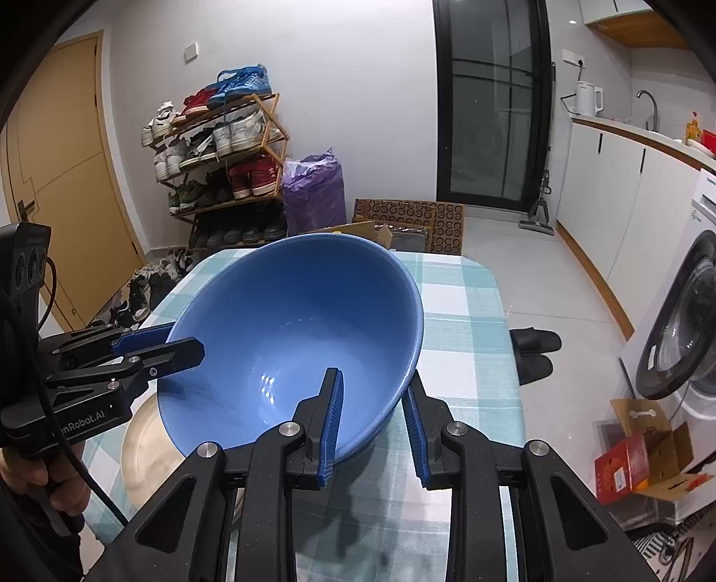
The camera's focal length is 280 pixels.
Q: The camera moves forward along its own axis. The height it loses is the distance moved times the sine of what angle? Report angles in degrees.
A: 37
